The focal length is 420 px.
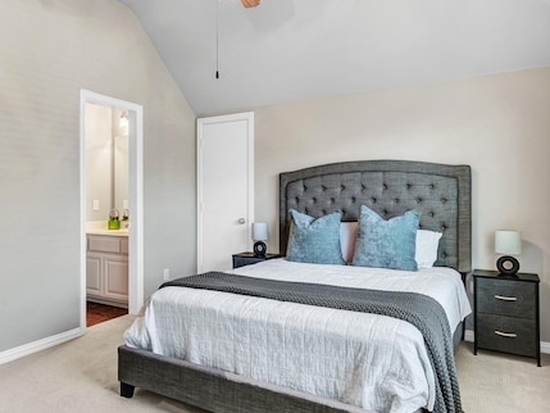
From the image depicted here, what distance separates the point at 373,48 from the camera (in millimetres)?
3783

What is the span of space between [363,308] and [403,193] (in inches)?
80.5

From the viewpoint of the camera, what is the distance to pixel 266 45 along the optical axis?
4.03 m

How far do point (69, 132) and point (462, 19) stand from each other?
3.29 meters

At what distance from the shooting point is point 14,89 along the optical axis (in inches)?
119

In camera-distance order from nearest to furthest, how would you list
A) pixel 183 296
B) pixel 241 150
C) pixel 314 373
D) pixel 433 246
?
pixel 314 373 < pixel 183 296 < pixel 433 246 < pixel 241 150

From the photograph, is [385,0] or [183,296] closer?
[183,296]

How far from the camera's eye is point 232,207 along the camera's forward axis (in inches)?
191

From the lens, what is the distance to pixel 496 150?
3.72 metres

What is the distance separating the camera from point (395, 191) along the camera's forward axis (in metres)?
3.98

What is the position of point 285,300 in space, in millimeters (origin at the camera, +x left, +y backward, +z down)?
(-47, -2301, 503)

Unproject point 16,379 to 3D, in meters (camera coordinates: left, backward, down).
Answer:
(1.76, -2.72, 1.17)

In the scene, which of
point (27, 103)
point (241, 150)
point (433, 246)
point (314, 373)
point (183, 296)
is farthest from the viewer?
point (241, 150)

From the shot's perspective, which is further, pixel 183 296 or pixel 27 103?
pixel 27 103

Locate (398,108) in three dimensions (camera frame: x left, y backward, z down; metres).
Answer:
(-1.12, -4.06, -0.91)

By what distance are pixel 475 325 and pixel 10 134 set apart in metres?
3.82

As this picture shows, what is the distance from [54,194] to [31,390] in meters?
1.52

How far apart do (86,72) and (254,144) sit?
190cm

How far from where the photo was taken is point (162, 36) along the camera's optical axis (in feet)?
13.9

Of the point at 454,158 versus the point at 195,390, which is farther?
the point at 454,158

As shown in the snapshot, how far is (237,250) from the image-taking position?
4.84 metres

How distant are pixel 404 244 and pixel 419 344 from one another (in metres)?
1.60

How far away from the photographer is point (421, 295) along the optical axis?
98.9 inches
